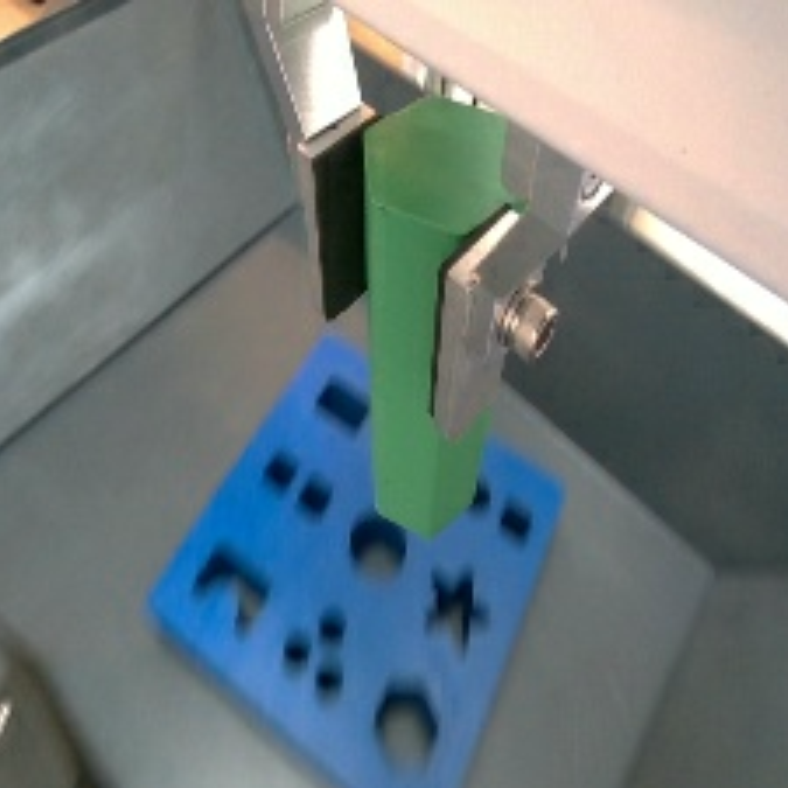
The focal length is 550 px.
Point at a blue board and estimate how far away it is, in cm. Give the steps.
Pixel: (376, 649)
Edge pixels: (217, 492), (500, 680)
Size in pixels = √((500 - 217)² + (680 - 492)²) = 340 px
Physical size ≈ 22.9 cm
Distance = focal length · physical size / size in pixels = 550 · 22.9 / 340 = 37.0 cm
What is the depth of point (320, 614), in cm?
38.0
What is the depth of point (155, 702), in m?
0.401
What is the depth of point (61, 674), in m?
0.407
